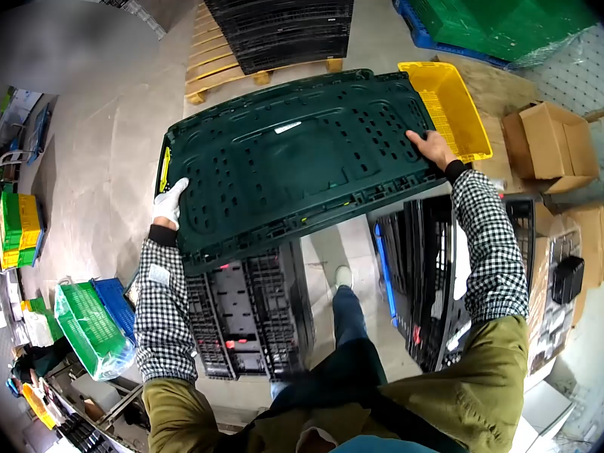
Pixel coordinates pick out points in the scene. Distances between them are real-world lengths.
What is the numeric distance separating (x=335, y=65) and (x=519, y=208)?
1238mm

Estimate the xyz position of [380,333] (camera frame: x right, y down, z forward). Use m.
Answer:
(0.488, 0.672, 1.298)

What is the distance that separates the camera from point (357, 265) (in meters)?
1.276

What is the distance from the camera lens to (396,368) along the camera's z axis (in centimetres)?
128.6

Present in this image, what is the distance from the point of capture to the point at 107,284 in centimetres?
129.6

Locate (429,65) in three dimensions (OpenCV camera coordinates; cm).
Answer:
(68.2, -87.9, 90.3)

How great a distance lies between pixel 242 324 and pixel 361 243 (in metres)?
0.796

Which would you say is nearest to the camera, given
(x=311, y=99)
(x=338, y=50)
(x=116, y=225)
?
(x=311, y=99)

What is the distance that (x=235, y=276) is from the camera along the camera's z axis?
710 millimetres

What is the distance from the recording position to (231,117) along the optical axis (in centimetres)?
52.7

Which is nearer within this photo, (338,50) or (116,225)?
(338,50)

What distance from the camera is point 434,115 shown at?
1201 mm

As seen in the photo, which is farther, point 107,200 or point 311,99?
point 107,200

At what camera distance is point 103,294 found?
46.83 inches

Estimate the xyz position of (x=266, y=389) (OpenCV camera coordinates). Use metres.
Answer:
(-0.218, 0.973, 1.142)

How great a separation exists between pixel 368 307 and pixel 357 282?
0.175 metres

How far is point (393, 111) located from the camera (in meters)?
0.495

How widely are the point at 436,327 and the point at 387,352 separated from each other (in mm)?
897

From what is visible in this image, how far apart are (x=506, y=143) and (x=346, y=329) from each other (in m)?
1.538

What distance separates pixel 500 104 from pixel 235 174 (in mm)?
1766

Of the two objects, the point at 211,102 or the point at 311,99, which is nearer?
the point at 311,99

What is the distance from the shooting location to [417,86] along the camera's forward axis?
1106 mm

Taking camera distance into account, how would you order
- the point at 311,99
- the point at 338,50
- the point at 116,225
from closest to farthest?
the point at 311,99 < the point at 338,50 < the point at 116,225
